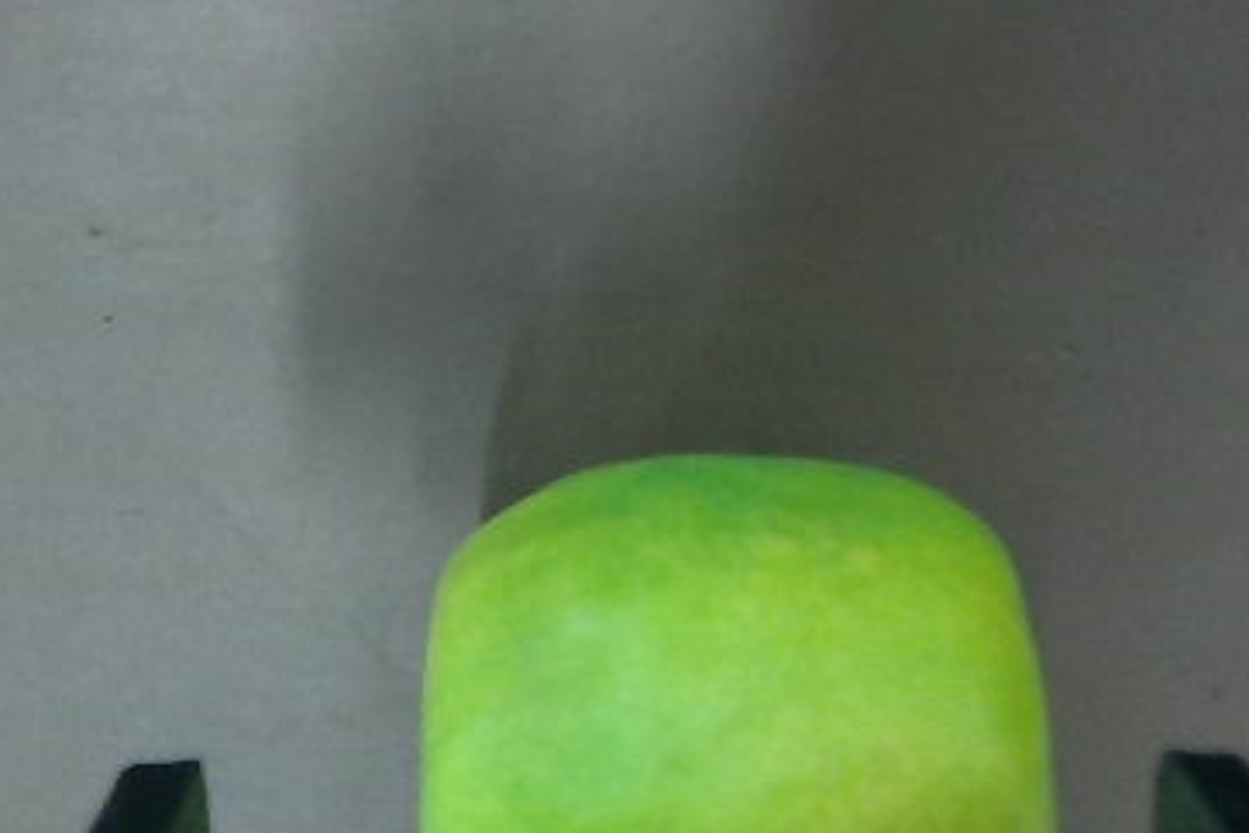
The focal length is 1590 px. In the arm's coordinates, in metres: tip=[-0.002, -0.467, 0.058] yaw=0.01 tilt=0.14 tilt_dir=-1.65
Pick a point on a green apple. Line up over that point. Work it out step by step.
Green apple: pixel (738, 789)
Going straight down, the gripper lands at: (689, 781)
Offset right in the picture ≈ 0.004 m
Offset up in the picture ≈ 0.002 m
Picture right, in the arm's axes = (cos(yaw), sin(yaw)) = (cos(0.01), sin(0.01)) = (1.000, 0.010)
Picture up, in the arm's axes = (-sin(yaw), cos(yaw)) = (-0.010, 1.000)
Move = offset right · picture right + offset up · picture up = 0.004 · (1.000, 0.010) + 0.002 · (-0.010, 1.000) = (0.004, 0.002) m
Goal = tip + move = (-0.002, -0.467) + (0.004, 0.002) = (0.002, -0.465) m
Length of the move = √(0.004² + 0.002²) = 0.004 m
Lined up already (within 0.02 m)? 0.004 < 0.02, so yes
